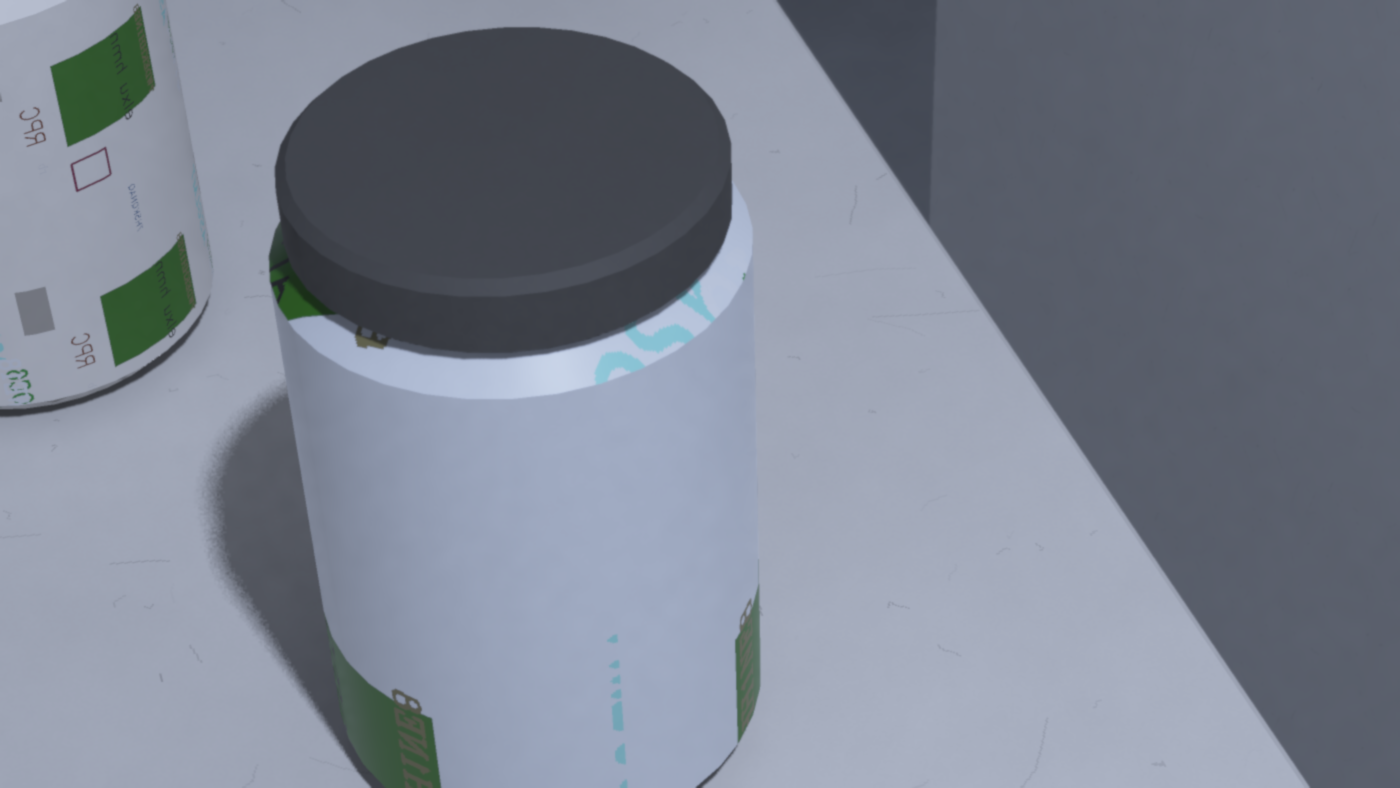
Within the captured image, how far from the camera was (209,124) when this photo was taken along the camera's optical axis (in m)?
0.686

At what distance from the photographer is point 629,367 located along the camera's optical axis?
0.434m

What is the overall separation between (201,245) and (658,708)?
0.621 feet

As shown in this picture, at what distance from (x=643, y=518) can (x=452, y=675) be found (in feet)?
0.156

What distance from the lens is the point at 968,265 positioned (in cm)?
128.4

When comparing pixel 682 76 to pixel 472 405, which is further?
pixel 682 76

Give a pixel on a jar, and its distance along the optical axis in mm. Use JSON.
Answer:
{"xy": [525, 410], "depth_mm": 432}

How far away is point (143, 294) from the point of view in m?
0.595

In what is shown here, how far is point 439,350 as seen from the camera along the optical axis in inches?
17.00

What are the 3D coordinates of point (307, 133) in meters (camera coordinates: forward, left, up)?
(0.453, 0.065, 0.043)

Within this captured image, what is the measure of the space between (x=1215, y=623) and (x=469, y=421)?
2.342 feet

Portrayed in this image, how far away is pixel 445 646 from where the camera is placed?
0.470 meters

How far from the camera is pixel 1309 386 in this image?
96.8 cm

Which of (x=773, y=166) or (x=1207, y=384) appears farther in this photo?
(x=1207, y=384)

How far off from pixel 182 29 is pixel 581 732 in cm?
30.8

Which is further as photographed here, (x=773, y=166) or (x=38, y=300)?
(x=773, y=166)

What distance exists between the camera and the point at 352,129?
17.84 inches

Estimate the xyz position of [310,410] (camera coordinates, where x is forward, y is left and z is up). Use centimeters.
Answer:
(45.5, 6.5, -0.3)
